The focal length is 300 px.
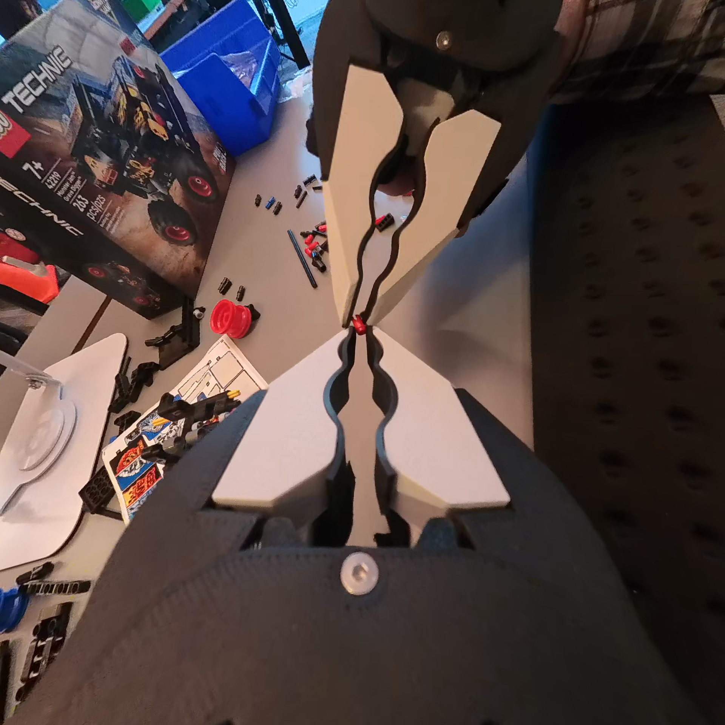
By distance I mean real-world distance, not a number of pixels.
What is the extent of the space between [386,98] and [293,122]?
41.3 cm

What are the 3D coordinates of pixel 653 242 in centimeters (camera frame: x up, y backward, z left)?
(6.1, -15.6, -14.9)

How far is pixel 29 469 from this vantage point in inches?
11.60

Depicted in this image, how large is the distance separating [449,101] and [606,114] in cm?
15.3

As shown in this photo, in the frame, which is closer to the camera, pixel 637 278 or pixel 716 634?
pixel 716 634

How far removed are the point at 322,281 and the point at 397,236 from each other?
145 millimetres

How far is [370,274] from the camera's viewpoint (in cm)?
25.2

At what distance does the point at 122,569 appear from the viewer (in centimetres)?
5.3

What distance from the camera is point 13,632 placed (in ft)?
0.753

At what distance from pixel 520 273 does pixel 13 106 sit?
37.1 cm

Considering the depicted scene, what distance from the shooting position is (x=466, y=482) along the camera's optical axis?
68 mm

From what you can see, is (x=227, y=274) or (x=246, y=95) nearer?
(x=227, y=274)

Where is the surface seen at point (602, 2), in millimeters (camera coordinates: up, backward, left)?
(188, -159, -125)

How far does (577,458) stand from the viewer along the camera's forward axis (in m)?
0.131

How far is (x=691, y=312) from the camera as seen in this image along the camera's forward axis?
0.137m

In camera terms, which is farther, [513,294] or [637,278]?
[513,294]

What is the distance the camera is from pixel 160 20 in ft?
5.391

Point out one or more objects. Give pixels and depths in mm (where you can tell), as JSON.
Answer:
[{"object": "sticker sheet", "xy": [176, 423]}, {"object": "red wheel hub", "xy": [231, 315], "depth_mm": 256}, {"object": "dark chair", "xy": [627, 353], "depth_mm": 139}, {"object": "small red pin", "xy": [358, 324]}, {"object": "grey table", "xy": [274, 313], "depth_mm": 274}]
